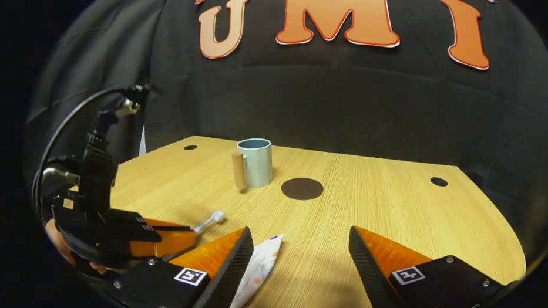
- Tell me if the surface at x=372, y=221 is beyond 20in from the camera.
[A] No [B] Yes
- [A] No
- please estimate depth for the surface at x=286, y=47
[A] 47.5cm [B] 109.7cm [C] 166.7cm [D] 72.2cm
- [A] 47.5cm
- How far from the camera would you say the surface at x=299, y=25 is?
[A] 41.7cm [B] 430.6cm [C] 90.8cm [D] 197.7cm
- [A] 41.7cm
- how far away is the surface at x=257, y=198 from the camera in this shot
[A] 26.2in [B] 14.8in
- [B] 14.8in
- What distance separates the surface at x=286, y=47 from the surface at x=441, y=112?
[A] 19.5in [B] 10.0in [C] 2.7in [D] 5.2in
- [A] 19.5in
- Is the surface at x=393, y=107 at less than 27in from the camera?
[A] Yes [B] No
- [A] Yes
